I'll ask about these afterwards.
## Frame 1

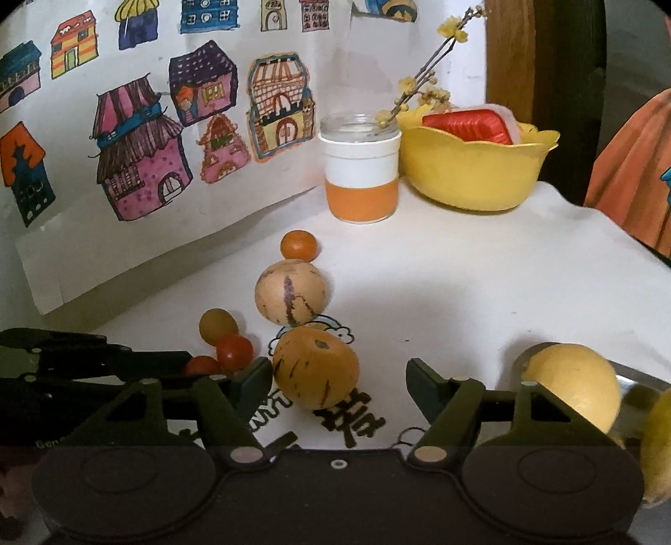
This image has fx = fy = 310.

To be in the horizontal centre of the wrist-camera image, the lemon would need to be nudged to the left.
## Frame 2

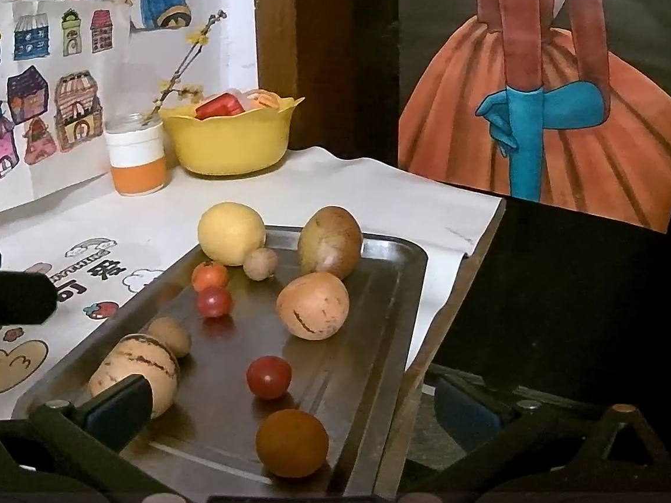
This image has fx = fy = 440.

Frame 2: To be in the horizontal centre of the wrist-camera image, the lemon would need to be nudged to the right.
